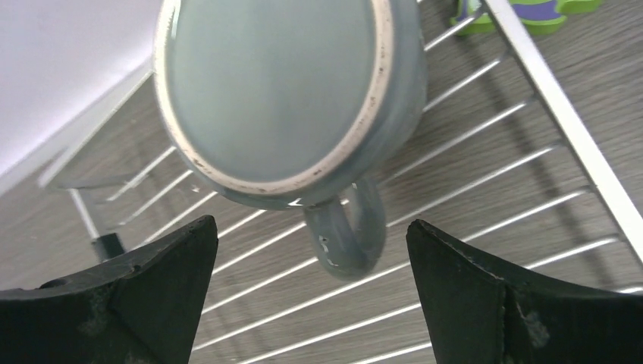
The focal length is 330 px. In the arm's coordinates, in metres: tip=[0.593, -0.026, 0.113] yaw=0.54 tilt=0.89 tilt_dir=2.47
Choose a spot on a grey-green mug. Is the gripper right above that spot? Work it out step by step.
Grey-green mug: at (291, 76)
Spot straight below the gripper: (363, 204)
Offset right in the image ~ 0.012 m (as if seen from straight overhead; perspective puts the point's pixel left of the landing spot)
Offset up in the image ~ 0.056 m
Image right, in the arm's axes = (cos(yaw), sin(yaw)) = (cos(0.54), sin(0.54)) = (0.858, 0.514)
Image up, in the arm's axes = (-sin(yaw), cos(yaw)) = (-0.514, 0.858)
Move = offset right * image right + offset up * image up = 0.012 * (0.858, 0.514) + 0.056 * (-0.514, 0.858) = (-0.018, 0.054) m
Goal = tip + move = (0.593, -0.026) + (-0.018, 0.054) = (0.575, 0.028) m
Distance to move = sqrt((-0.018)**2 + 0.054**2) = 0.057 m
Lined up (within 0.02 m)? 0.057 >= 0.02, so no
